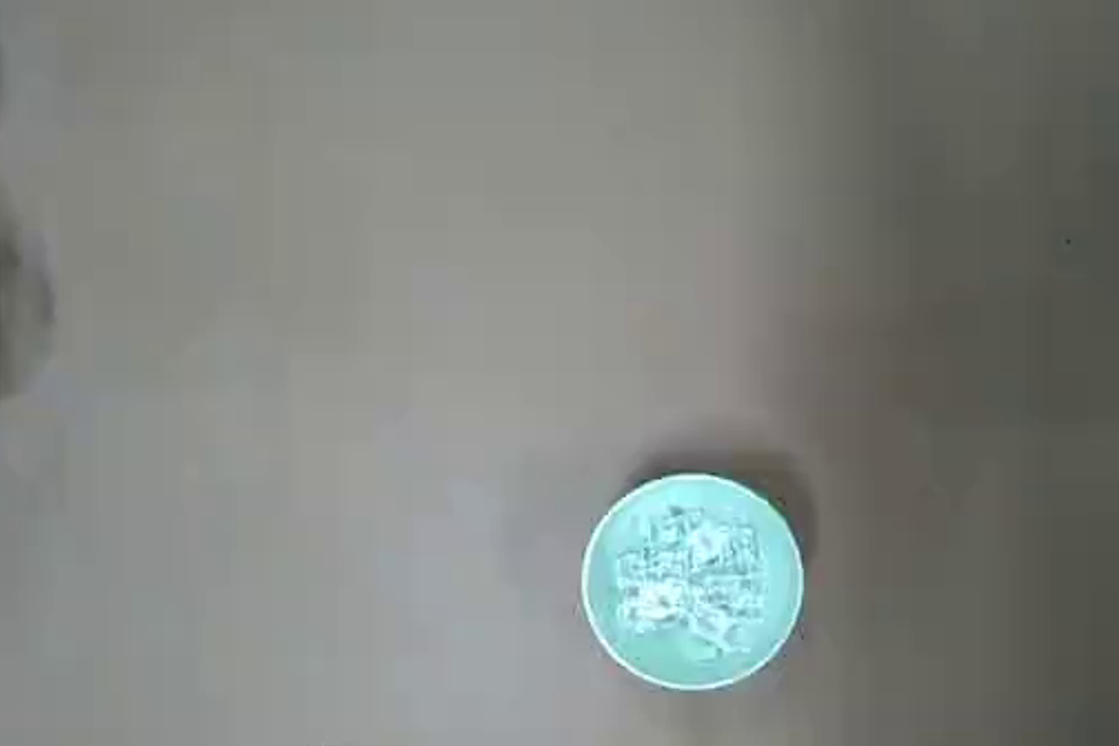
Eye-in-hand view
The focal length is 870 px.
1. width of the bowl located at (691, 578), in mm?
142 millimeters
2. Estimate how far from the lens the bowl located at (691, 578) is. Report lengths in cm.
The camera is 56.4 centimeters from the bowl located at (691, 578).
